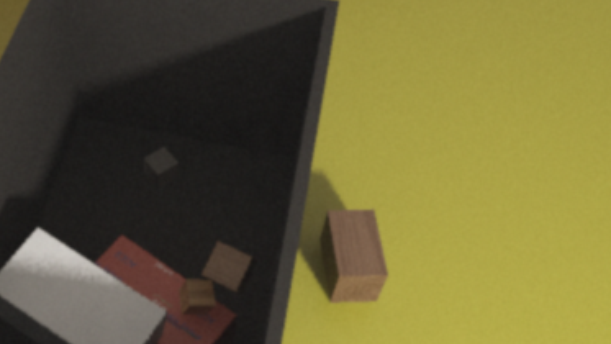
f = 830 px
Query: Taking depth into account, what's the distance between the block at pixel (197, 297) and the point at (92, 246), in centimeters?
Result: Roughly 17.5 centimetres
Query: Say the depth of the point at (92, 246). Use centimeters.
Result: Roughly 79.5 centimetres
Query: What's the camera's distance to the point at (208, 45), in centimeters?
Result: Roughly 77.1 centimetres
